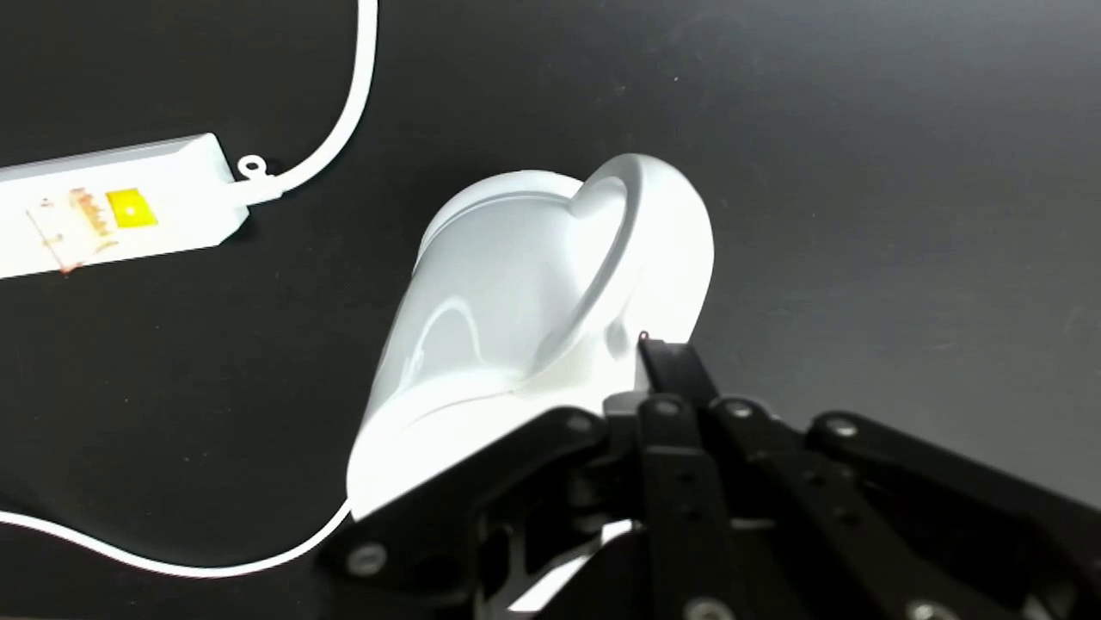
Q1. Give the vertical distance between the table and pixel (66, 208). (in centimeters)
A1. 3.6 cm.

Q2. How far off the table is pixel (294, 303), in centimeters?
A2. 0.0 cm.

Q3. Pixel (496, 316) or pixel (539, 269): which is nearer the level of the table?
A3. Pixel (539, 269).

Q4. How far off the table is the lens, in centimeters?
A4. 33.5 cm.

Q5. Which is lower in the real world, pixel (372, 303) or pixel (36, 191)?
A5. Pixel (372, 303).

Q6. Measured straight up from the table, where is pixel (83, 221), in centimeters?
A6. 3.7 cm.

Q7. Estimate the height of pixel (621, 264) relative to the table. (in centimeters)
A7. 16.2 cm.

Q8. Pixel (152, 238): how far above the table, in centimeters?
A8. 3.5 cm.

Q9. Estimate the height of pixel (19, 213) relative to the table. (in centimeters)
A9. 3.6 cm.

